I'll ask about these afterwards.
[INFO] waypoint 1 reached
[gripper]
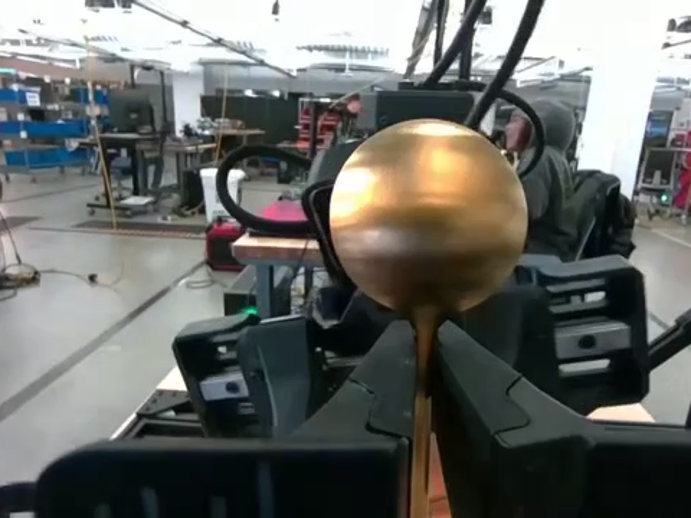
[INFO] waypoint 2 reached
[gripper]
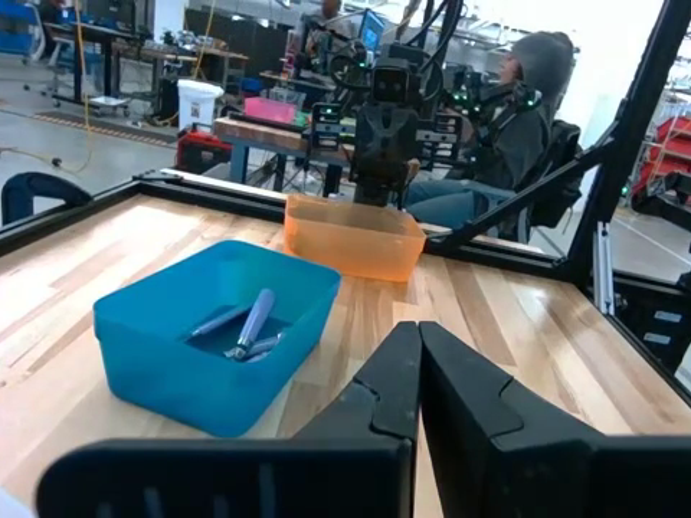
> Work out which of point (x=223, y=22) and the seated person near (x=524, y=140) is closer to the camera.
Going with the seated person near (x=524, y=140).
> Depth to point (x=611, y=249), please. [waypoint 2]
707 millimeters, roughly.
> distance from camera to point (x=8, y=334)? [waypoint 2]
384 millimeters.
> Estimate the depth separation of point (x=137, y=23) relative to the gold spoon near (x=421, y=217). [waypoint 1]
That's about 4885 millimeters.
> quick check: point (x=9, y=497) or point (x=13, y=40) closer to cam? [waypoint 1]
I'd say point (x=9, y=497).
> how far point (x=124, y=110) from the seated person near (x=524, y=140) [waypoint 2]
I'd say 4558 millimeters.
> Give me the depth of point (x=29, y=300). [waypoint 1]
It's 3369 millimeters away.
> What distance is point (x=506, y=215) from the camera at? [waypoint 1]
86 millimeters, roughly.
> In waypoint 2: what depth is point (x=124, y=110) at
It's roughly 5028 millimeters from the lens.
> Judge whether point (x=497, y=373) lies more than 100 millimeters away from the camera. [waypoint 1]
No
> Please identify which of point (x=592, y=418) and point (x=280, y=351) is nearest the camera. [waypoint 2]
Point (x=280, y=351), it seems.
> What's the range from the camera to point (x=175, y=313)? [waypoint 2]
I'd say 418 millimeters.
